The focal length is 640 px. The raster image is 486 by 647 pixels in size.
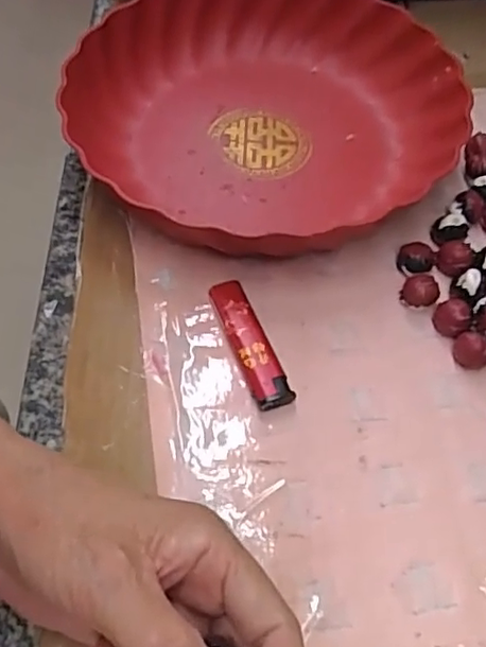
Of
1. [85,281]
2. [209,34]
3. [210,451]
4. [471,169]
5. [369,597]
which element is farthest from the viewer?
[209,34]

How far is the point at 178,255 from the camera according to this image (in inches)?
14.83

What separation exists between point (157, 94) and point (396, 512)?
0.325 m

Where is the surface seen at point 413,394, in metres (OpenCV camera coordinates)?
(0.087, 0.036, 0.329)

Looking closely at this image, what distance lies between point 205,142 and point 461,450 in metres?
0.251

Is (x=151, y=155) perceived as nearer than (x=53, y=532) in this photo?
No

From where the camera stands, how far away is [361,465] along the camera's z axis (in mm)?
305

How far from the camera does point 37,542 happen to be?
0.213 meters

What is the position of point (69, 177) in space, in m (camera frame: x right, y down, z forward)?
(-0.117, -0.099, 0.423)

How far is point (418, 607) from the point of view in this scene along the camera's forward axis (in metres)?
0.272

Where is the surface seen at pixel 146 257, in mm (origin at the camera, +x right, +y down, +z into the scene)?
(-57, -40, 375)

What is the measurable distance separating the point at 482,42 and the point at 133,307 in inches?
14.64

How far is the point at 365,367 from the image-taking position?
33.5 cm

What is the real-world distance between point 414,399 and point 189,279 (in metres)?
0.138

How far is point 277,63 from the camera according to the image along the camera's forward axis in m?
0.473

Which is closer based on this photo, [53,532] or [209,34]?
[53,532]

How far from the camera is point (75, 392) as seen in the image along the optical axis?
0.327m

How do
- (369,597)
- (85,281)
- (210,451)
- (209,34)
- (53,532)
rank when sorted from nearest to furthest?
(53,532) < (369,597) < (210,451) < (85,281) < (209,34)

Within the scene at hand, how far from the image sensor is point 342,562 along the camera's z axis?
0.918 feet

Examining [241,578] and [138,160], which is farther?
[138,160]

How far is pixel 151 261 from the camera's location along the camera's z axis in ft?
1.224

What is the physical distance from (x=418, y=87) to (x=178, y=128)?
0.168 metres

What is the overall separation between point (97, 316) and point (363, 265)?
6.13 inches
